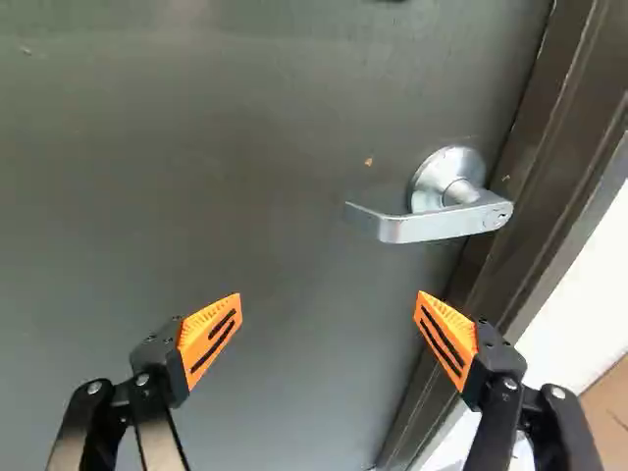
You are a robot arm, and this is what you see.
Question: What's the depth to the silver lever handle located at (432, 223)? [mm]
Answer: Approximately 186 millimetres.

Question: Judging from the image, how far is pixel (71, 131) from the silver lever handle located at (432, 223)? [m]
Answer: 0.265 metres or so.

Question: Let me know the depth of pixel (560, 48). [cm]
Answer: About 18.6 centimetres from the camera.

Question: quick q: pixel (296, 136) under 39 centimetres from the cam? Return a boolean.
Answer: true

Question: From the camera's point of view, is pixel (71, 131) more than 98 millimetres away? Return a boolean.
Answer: true

